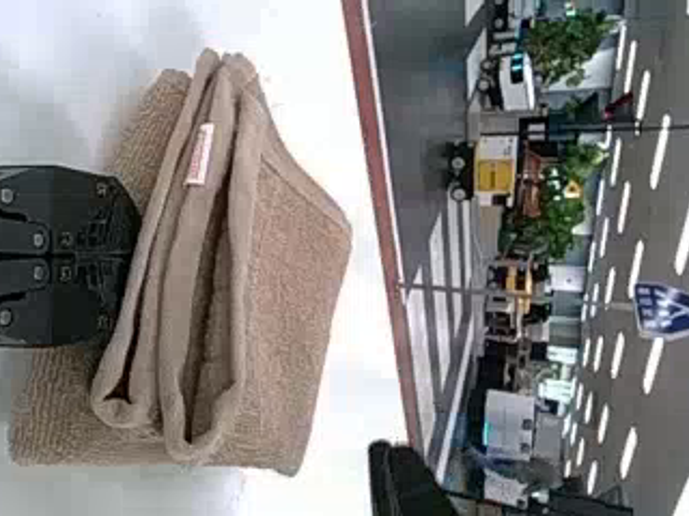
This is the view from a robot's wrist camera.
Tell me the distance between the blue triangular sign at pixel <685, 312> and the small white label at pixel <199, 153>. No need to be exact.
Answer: 2.4 meters.
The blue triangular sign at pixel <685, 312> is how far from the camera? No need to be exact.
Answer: 2.0 meters.
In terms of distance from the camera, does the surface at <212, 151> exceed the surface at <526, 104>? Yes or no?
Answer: No.
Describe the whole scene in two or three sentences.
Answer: A folded brown towel with a small white tag lies on a white surface, with a black gripper over it at the left. Beyond the surface's reddish edge is a large indoor hall, seen sideways, with wheeled machines, greenery and rows of ceiling lights. A blue sign hangs in the hall.
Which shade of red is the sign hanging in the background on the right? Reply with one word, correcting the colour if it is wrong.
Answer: Blue
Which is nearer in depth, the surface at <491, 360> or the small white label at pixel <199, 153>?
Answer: The small white label at pixel <199, 153>.
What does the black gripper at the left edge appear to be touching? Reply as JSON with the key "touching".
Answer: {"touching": "folded brown towel"}
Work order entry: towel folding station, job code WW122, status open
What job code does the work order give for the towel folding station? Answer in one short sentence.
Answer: The job code is WW122.
